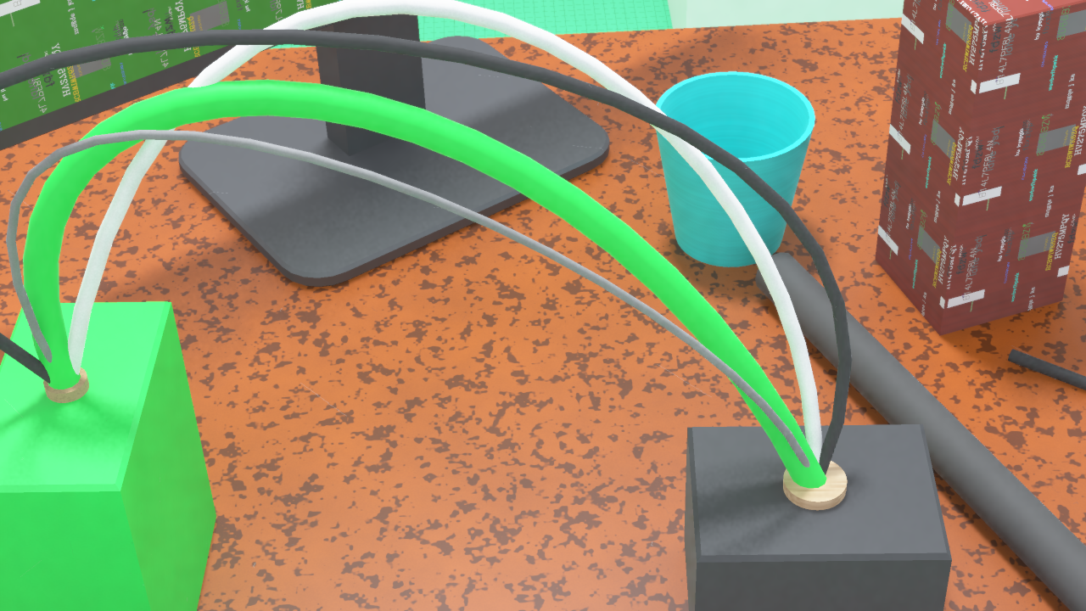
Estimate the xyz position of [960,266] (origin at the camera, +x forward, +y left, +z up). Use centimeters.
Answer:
(91.3, -21.2, 2.0)

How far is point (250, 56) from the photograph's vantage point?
2.168 feet

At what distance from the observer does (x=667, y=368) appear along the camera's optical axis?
0.928 metres

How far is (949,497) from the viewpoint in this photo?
852mm

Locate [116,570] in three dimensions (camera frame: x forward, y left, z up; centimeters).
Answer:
(71.3, 16.9, -10.5)

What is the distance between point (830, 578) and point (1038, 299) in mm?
285

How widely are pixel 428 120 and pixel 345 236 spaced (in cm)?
34.1

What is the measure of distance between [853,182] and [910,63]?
0.159 metres

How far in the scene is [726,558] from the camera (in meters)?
0.729

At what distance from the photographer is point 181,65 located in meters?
0.950

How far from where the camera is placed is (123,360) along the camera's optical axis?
2.425ft

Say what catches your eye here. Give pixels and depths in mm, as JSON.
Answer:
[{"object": "monitor", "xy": [285, 193], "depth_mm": 1039}]

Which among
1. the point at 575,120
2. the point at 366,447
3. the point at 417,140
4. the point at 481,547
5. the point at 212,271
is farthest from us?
the point at 575,120

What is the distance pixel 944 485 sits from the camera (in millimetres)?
858

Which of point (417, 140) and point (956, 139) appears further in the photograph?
point (956, 139)

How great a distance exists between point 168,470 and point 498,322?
0.248 metres

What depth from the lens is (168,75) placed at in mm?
948

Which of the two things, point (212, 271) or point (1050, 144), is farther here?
point (212, 271)
